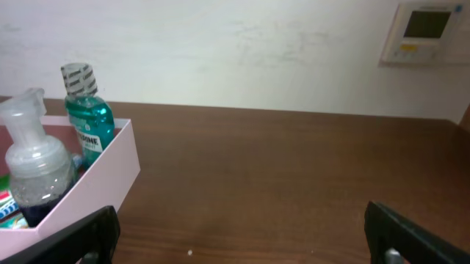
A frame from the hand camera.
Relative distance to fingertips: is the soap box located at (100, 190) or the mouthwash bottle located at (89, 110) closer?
The soap box
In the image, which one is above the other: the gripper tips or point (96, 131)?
Point (96, 131)
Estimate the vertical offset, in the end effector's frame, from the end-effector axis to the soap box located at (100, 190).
10.2 cm down
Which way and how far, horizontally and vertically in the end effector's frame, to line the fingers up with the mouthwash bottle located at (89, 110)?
17.9 cm to the left / 2.7 cm down
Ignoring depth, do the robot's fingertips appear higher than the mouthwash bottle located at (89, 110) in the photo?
No
